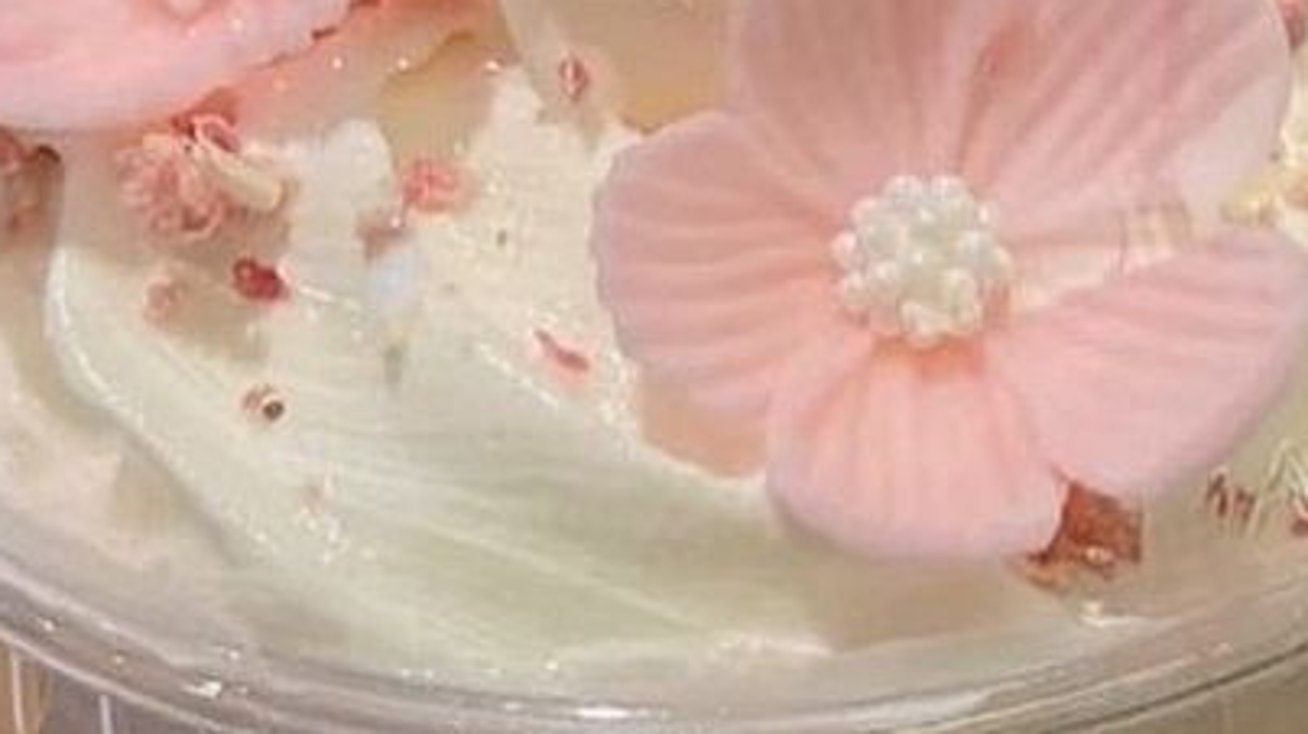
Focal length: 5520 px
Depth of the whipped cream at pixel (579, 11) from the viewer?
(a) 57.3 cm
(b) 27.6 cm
(b)

